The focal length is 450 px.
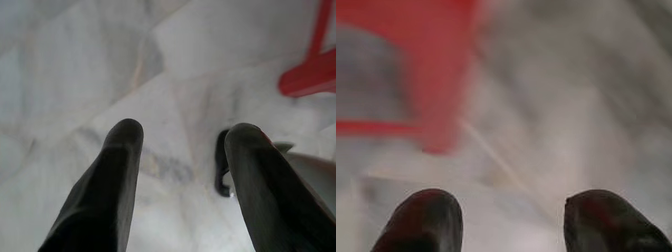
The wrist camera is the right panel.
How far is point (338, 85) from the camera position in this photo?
760 mm

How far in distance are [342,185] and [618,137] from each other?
1.538 ft

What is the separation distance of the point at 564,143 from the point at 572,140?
0.70 inches

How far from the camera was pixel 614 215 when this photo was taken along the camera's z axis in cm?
8.1

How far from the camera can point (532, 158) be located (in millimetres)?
750

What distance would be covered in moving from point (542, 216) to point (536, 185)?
52 mm

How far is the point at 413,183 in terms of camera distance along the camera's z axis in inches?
26.17

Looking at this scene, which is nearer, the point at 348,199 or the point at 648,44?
the point at 348,199

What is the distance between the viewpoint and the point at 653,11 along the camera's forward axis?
83.1 centimetres

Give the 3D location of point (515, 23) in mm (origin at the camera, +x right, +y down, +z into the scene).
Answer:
(18, -177, 800)

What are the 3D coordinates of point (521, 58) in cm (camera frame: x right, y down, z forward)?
(2.9, -11.7, 79.2)

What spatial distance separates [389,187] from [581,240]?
60.3 cm

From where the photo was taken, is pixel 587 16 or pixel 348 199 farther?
pixel 587 16

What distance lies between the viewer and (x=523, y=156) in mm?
745

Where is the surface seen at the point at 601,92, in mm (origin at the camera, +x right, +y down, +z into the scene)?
(169, -60, 805)

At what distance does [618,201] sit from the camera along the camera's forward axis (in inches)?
3.53

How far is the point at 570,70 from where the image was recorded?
0.802 m

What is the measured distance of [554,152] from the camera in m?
0.766

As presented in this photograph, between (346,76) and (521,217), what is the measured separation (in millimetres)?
380

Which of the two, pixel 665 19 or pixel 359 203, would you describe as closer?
pixel 359 203
